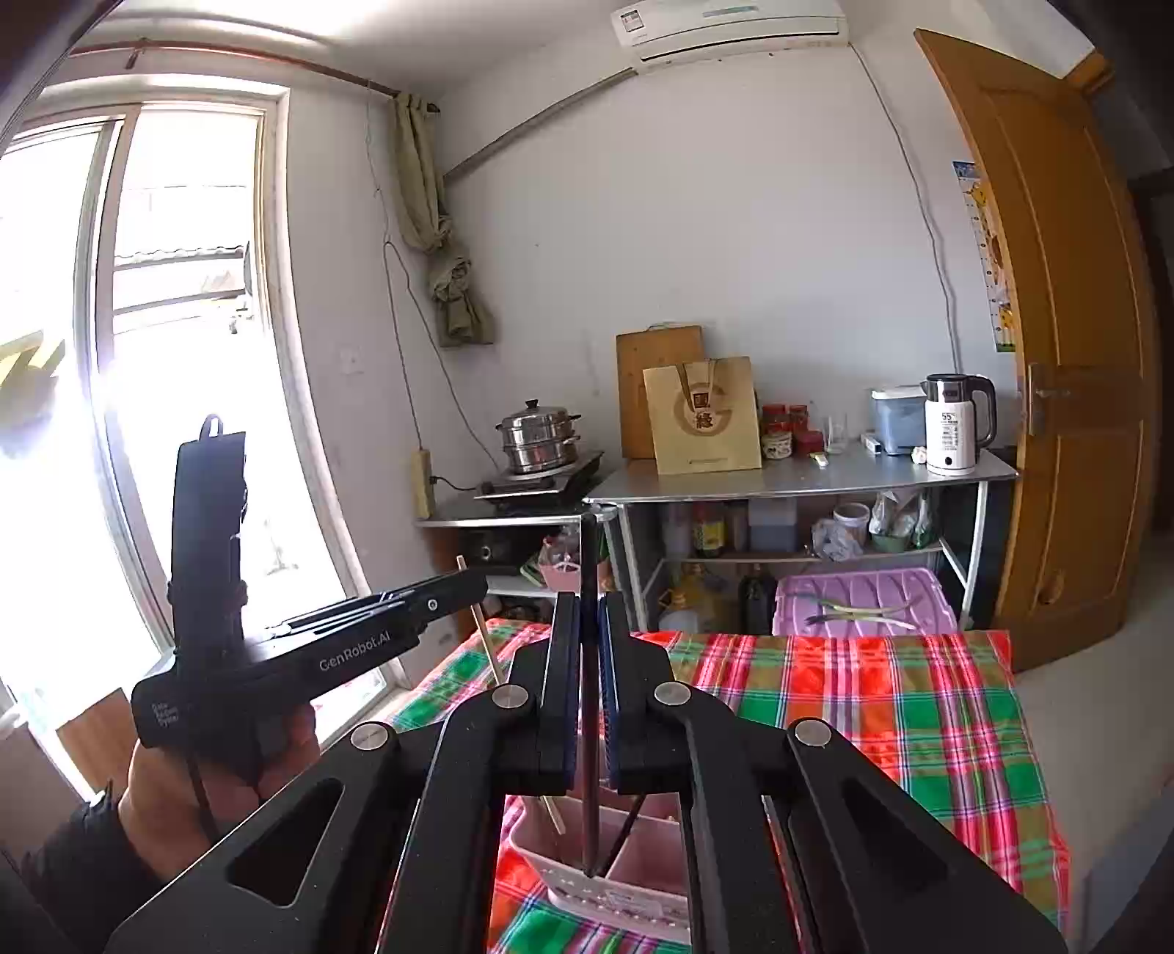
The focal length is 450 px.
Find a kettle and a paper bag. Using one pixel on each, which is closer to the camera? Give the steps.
Kettle: at (952, 442), depth ≈ 81.2 cm
Paper bag: at (703, 415), depth ≈ 124.2 cm
Depths: 81.2 < 124.2
Answer: kettle
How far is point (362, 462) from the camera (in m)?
1.329
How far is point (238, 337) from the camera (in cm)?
220.0
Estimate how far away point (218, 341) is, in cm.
209.1
